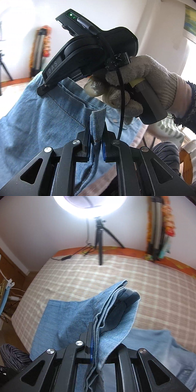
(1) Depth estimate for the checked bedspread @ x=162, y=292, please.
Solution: About 10.4 inches.
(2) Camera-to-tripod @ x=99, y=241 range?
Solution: About 13.9 inches.
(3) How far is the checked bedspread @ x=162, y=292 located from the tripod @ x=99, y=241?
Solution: About 12.2 inches.
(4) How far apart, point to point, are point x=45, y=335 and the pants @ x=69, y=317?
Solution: About 5.0 inches.
